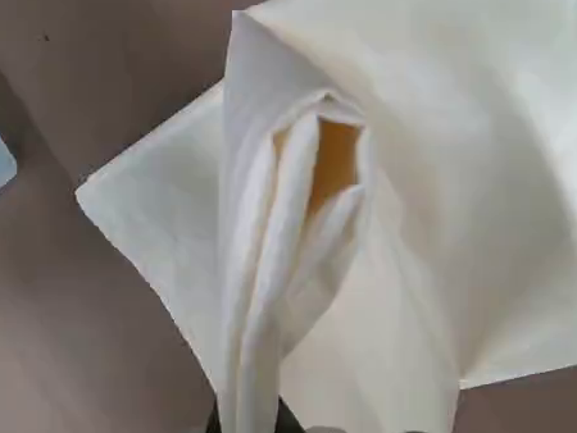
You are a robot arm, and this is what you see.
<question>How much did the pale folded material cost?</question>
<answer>The photo can't show what the material cost.</answer>
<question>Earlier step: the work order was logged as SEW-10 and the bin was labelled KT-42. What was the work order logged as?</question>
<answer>It was logged as SEW-10.</answer>
<question>Tell me how far into the scene the spot at pixel (172, 235) sits, measured from the camera. In inches, please.</question>
<answer>Approximately 14.3 inches</answer>
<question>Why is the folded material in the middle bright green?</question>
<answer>It isn't green; it's white or cream.</answer>
<question>Where along the depth axis is the bunched layers at (296, 227), counting from the camera (inches)?</question>
<answer>Approximately 4.0 inches</answer>
<question>The spot at pixel (487, 103) is how far from the bunched layers at (296, 227) (inches)?</question>
<answer>Approximately 7.4 inches</answer>
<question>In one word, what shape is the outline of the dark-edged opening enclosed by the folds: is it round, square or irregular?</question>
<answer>Irregular</answer>
